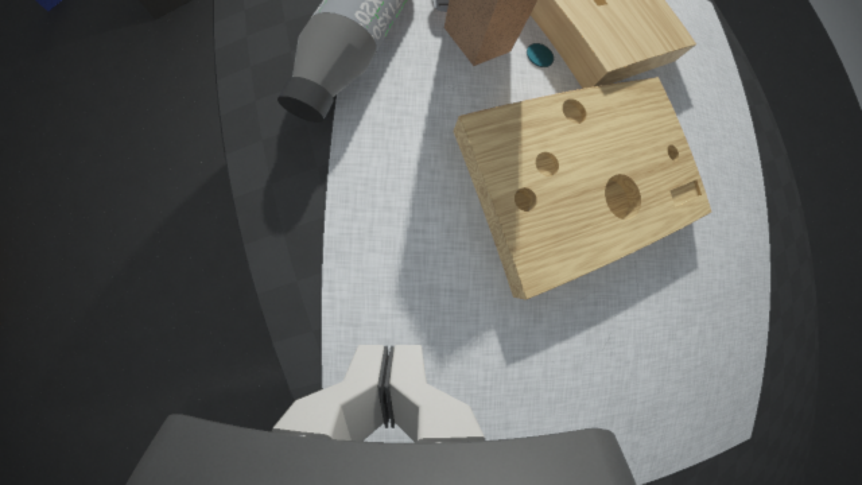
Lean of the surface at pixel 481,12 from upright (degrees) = 0
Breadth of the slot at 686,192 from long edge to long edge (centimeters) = 1.2
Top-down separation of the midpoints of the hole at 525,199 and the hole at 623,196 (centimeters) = 6.7
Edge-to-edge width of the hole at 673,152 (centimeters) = 1.2
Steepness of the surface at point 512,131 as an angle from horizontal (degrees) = 0
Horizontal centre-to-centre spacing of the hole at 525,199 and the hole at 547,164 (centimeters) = 2.6
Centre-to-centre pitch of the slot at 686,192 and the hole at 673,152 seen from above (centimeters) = 2.9
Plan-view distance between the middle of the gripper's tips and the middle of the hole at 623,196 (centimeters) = 16.0
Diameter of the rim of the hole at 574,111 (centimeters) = 1.7
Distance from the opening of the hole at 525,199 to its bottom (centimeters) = 1.2
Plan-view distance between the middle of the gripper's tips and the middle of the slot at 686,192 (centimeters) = 21.6
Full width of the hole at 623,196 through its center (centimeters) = 2.9
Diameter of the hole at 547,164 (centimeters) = 1.5
